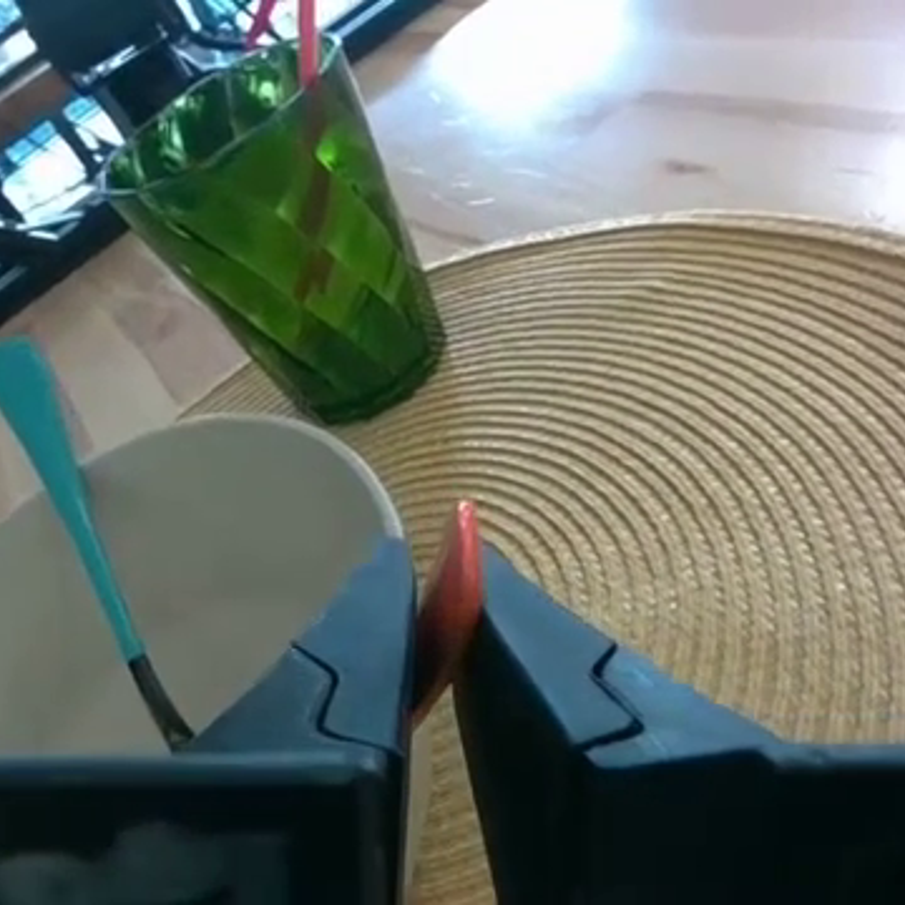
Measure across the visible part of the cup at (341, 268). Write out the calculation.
Physical span: about 12.9 cm
Edge pixels: (196, 87), (427, 375)
Span in the image = sqrt((427 - 196)^2 + (375 - 87)^2) = 369 px
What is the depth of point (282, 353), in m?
0.277
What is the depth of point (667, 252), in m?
0.288
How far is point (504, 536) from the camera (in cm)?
23.7
